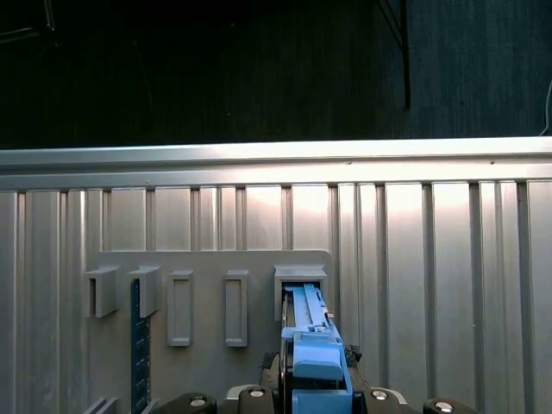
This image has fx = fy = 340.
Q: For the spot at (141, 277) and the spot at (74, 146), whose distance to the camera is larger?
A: Probably the spot at (74, 146).
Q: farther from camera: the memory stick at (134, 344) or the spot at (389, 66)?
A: The spot at (389, 66) sits farther back.
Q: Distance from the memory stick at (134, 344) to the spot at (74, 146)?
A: Somewhere around 1.049 metres.
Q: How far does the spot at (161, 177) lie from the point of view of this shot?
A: Around 0.291 metres.
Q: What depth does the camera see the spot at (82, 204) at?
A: Depth: 0.292 metres.
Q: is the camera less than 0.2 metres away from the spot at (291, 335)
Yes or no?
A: Yes.
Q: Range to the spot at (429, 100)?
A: About 1.060 metres from the camera.
